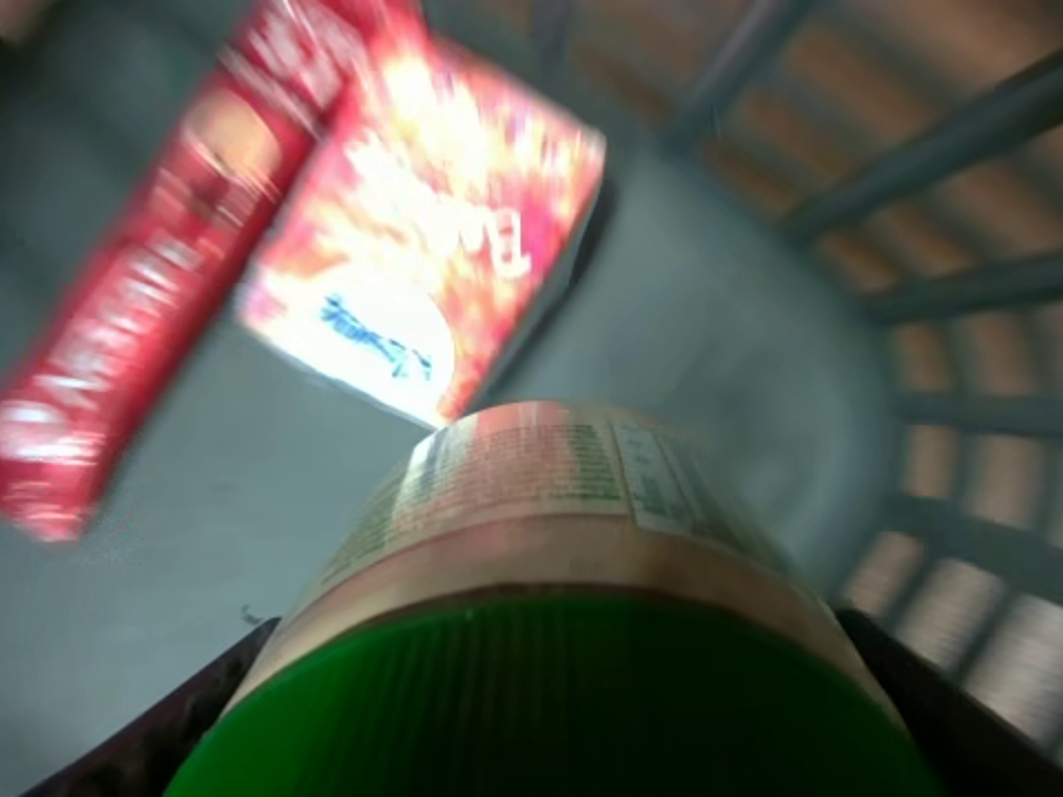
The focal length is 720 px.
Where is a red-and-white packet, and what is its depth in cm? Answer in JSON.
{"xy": [29, 463], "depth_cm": 17.4}
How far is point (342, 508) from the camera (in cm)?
18.4
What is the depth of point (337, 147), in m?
0.167
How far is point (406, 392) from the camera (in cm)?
17.3
